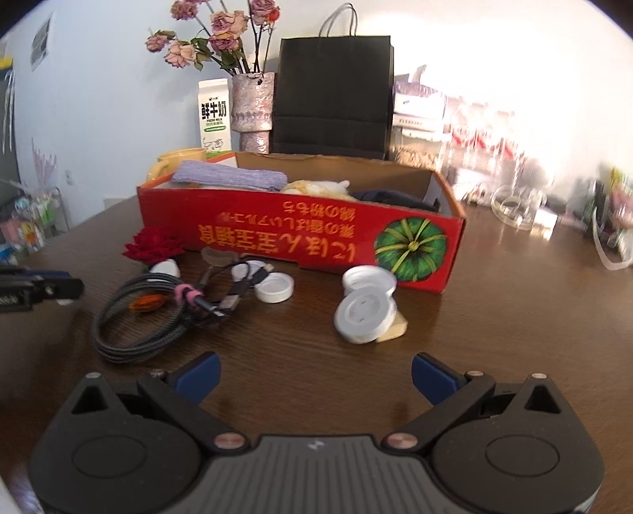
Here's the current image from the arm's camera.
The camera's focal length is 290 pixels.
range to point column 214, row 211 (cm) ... 25.3
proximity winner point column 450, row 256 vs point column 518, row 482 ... point column 518, row 482
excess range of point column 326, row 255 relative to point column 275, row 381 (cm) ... 8.6
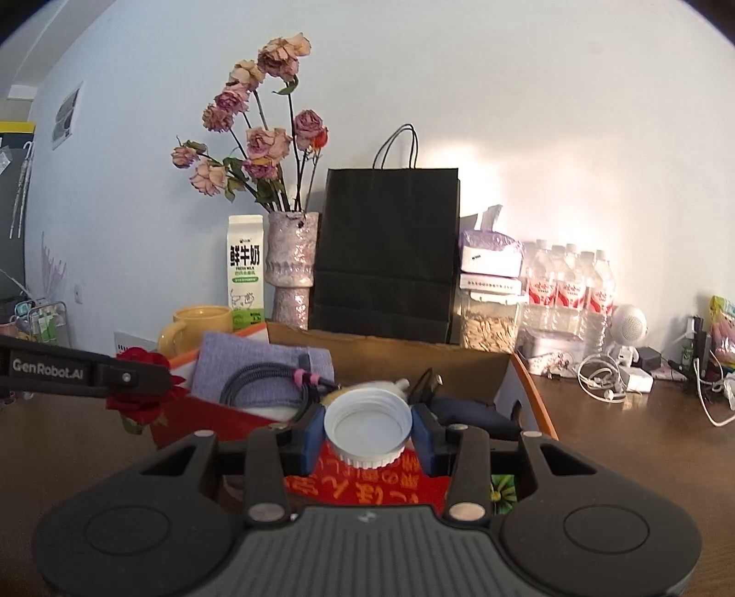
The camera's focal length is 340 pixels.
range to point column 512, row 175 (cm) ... 57.5
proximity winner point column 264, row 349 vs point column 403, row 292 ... point column 264, row 349
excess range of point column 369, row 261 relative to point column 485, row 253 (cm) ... 9.2
